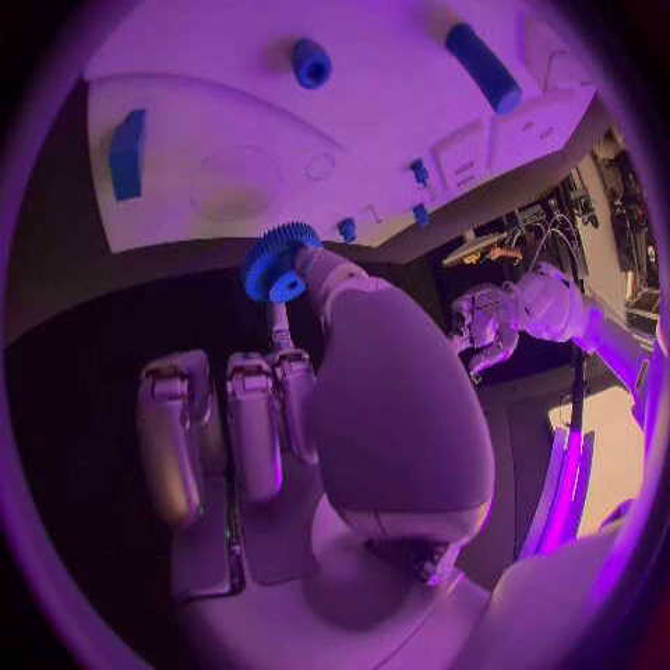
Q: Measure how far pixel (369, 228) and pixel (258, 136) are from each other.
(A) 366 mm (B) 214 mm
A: B
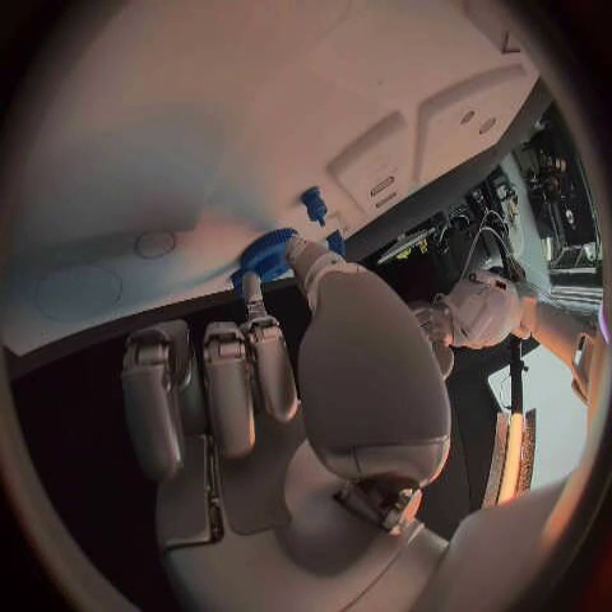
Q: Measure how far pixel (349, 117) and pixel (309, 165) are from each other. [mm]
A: 31 mm
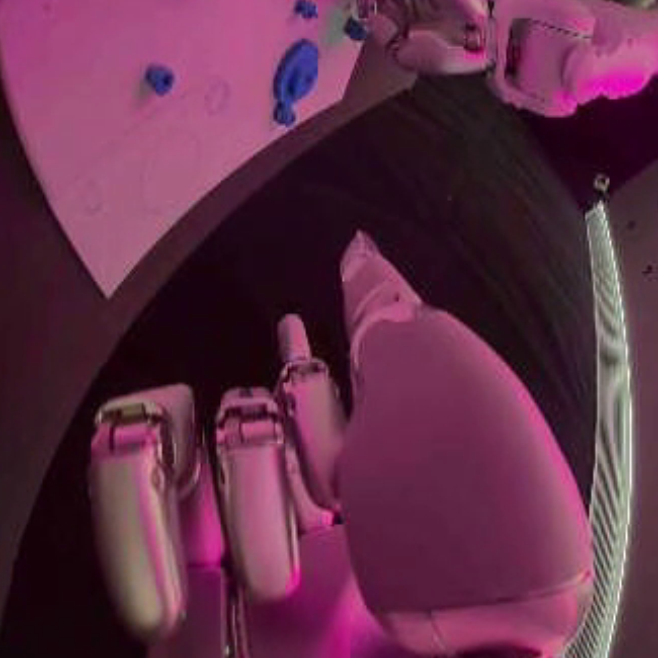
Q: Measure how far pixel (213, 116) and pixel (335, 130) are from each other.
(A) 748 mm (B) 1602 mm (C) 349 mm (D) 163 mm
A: C
